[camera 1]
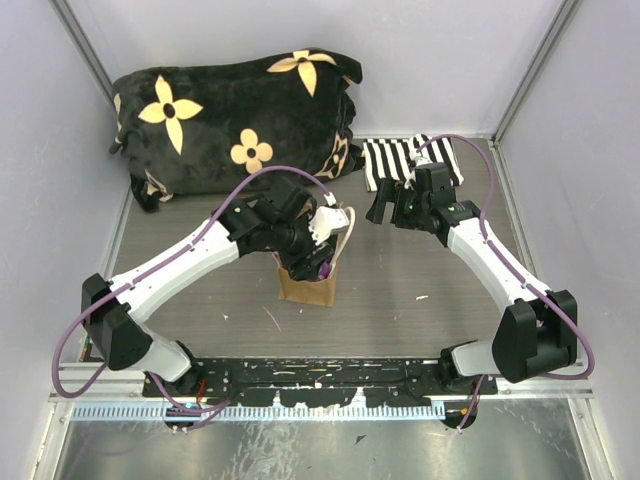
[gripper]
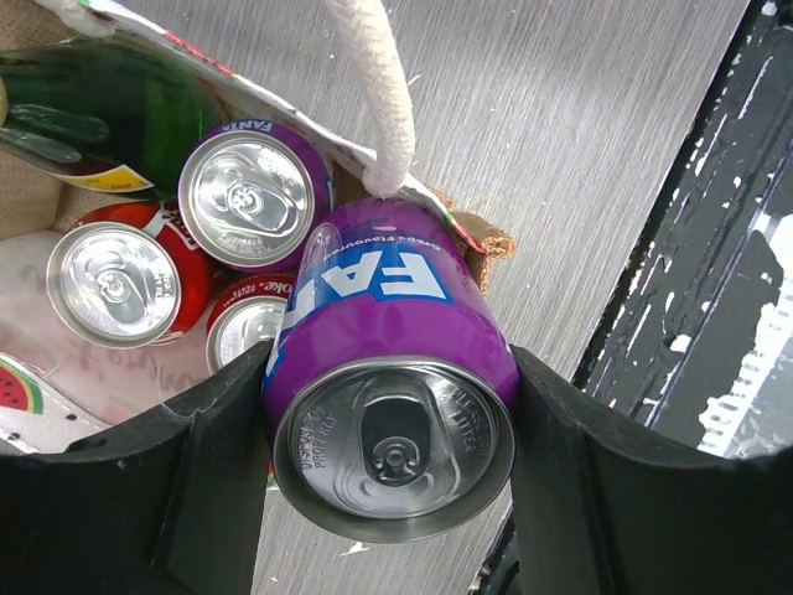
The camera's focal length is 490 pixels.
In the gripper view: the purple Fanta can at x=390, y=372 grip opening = 58 millimetres
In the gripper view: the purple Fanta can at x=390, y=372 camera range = 101 millimetres
